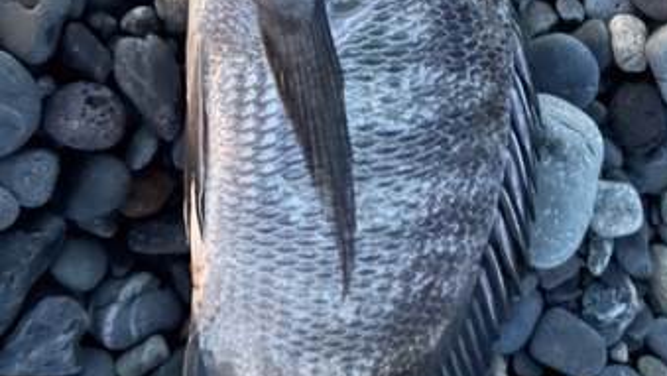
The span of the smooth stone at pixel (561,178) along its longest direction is 7.6 centimetres.
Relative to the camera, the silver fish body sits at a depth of 29.7 centimetres.
